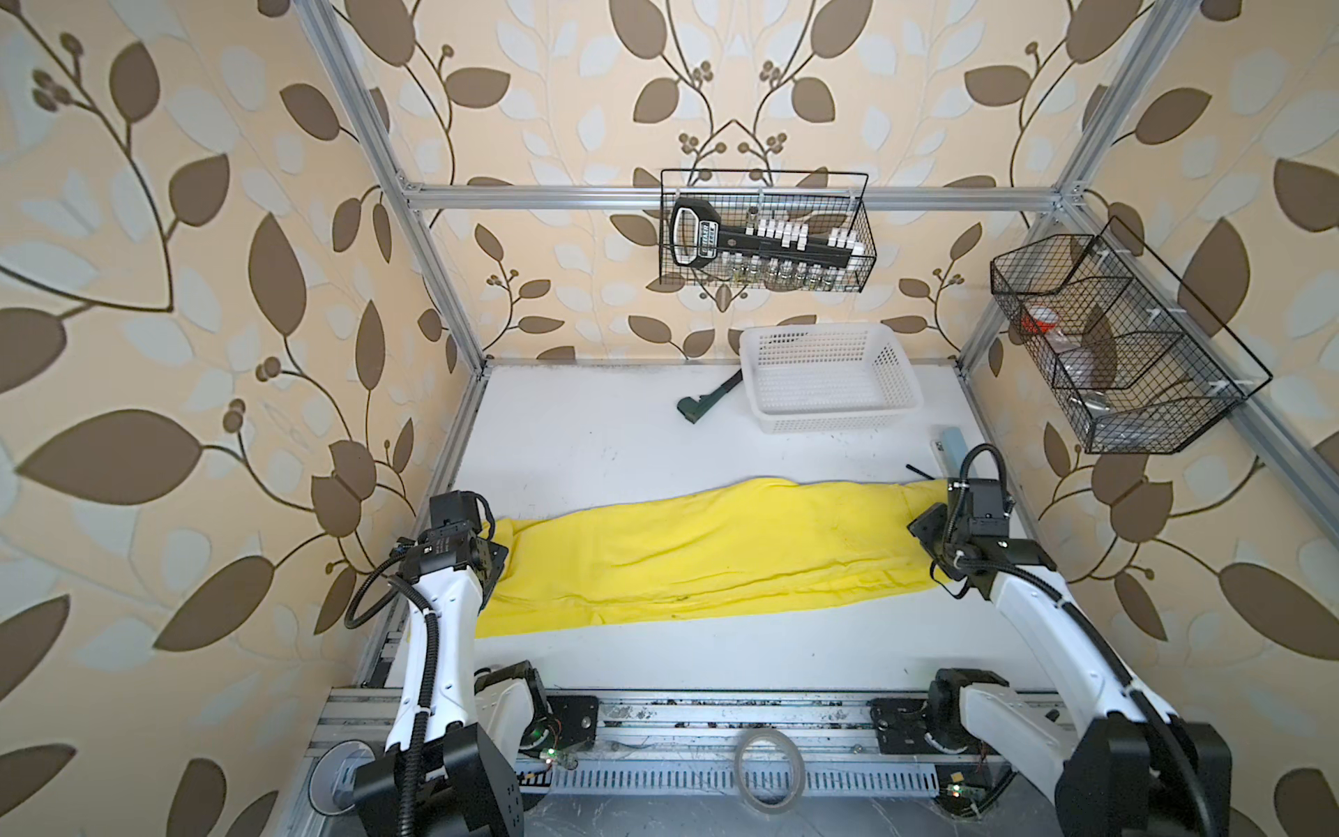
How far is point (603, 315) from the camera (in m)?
1.155
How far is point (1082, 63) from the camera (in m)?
0.789
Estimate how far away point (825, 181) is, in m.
0.925
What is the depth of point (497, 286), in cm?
110.7
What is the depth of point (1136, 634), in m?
0.795
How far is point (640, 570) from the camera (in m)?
0.909
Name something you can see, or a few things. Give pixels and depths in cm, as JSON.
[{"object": "white plastic laundry basket", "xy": [826, 377], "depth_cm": 120.7}, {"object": "red item in basket", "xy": [1028, 323], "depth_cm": 83.6}, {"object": "dark green pipe wrench", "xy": [692, 409], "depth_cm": 112.8}, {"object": "aluminium frame post", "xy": [1167, 19], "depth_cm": 71.9}, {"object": "clear tape roll", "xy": [798, 768], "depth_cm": 68.6}, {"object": "black tool in basket", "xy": [699, 237], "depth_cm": 86.6}]
